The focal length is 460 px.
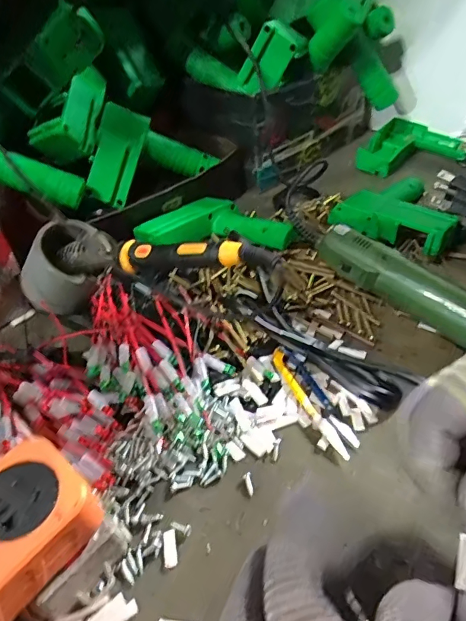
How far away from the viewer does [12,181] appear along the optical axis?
1.481ft

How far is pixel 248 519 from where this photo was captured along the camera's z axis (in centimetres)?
28.5

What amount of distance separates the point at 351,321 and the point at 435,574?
200 mm

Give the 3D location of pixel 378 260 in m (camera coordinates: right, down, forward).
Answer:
(0.124, -0.043, 0.392)

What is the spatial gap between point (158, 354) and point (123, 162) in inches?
10.00

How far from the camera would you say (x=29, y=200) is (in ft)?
1.52

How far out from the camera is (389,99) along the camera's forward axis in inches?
23.99

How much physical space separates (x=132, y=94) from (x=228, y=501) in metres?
0.45

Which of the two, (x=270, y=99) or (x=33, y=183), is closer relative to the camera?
(x=33, y=183)

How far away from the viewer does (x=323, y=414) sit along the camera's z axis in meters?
0.34

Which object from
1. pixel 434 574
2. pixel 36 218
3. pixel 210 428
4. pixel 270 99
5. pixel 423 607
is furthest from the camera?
pixel 270 99

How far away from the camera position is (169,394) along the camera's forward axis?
1.072ft

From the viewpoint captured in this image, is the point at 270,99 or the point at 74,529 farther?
the point at 270,99

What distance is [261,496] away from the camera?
29.6cm

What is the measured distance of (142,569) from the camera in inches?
10.48

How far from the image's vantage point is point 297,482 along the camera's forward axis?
0.990ft

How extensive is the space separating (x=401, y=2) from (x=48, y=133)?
49.1cm

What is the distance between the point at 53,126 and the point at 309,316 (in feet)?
1.05

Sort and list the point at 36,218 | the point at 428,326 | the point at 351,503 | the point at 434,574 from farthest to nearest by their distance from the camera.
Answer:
the point at 36,218 → the point at 428,326 → the point at 351,503 → the point at 434,574

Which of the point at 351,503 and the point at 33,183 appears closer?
the point at 351,503

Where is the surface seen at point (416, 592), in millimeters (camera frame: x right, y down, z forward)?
(72, 110, 180)

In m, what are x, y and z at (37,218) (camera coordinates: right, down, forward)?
(-0.195, -0.092, 0.460)

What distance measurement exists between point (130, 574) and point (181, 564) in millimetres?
29
